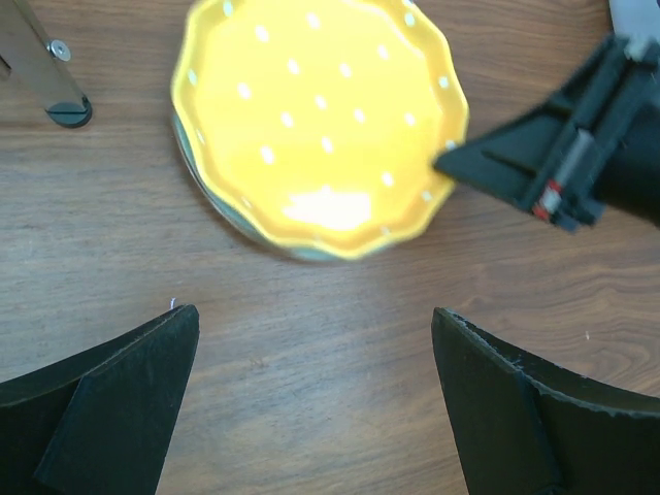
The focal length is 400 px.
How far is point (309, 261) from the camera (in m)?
0.286
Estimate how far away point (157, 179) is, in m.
0.254
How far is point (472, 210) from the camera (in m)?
0.336
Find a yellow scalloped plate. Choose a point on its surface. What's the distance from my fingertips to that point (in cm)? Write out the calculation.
Where the fingertips would meet: at (314, 317), depth ≈ 14.8 cm
Yellow scalloped plate: at (320, 107), depth ≈ 26.7 cm
Ahead = object depth - fingertip depth = 26.7 - 14.8 = 11.9 cm
Right of the fingertips ≈ -0.3 cm
Down from the fingertips ≈ -12.0 cm
Straight-line distance = sqrt(ahead^2 + right^2 + down^2) = sqrt(11.9^2 + (-0.3)^2 + (-12.0)^2) = 16.9 cm
